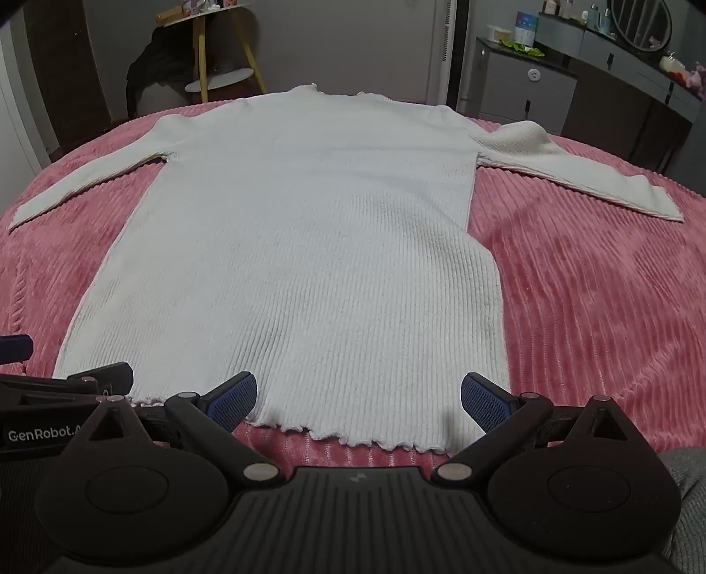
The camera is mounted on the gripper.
Give the 3D distance separating pixel (525, 128) and the yellow-legged stand at (202, 58). Round it. Spell it out.
=> one hundred fifty-three centimetres
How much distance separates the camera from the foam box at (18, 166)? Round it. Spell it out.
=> not in frame
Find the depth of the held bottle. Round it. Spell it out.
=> can't see any held bottle
How far away does pixel (546, 382) sit from the point where this was shot? Round it. Spell it out.
=> twenty centimetres
please estimate depth for the grey cabinet at (524, 84)
Round it. Spell it out.
=> ninety-eight centimetres
